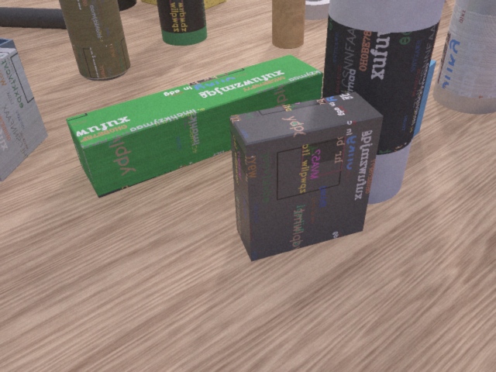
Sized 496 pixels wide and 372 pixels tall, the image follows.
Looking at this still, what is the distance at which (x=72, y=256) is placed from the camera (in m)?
0.269

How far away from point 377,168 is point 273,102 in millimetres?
108

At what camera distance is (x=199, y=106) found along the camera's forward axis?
0.321 meters

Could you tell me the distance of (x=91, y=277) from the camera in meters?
0.256

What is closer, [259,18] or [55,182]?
[55,182]

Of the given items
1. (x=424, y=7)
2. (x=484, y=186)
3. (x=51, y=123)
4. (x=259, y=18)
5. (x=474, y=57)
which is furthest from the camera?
(x=259, y=18)

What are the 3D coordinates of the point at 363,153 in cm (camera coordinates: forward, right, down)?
(23.6, 6.1, -1.7)

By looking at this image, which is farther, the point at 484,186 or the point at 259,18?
the point at 259,18

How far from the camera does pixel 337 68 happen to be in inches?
9.89

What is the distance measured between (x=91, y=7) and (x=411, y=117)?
0.307 meters

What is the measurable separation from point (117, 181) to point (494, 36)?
302mm

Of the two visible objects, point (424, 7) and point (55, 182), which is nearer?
point (424, 7)

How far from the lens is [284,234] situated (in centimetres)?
25.5

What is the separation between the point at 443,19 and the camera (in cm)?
56.4

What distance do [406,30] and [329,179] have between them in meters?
0.084

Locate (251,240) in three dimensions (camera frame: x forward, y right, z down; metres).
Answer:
(0.249, 0.002, 0.031)

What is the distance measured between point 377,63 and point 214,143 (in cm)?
14.3

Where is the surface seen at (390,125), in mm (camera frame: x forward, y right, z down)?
(259, 83, -35)

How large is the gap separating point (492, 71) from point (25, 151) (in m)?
0.377

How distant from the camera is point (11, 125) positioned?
33.2 cm

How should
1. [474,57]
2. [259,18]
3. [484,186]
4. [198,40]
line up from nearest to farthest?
[484,186] < [474,57] < [198,40] < [259,18]

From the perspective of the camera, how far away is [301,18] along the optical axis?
19.36 inches

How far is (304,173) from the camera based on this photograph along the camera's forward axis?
0.232m
